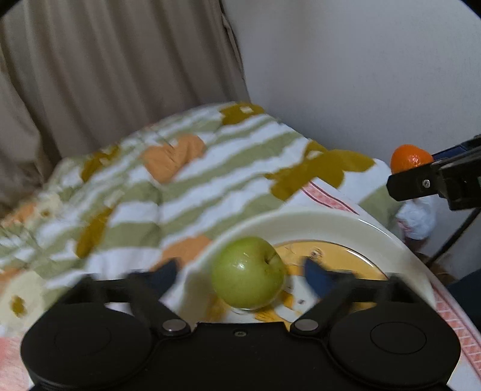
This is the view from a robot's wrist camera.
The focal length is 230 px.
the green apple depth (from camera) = 14.5 centimeters
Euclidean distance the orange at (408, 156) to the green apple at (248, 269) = 13.6 centimeters
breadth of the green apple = 5.1 centimeters
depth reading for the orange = 12.0 centimeters
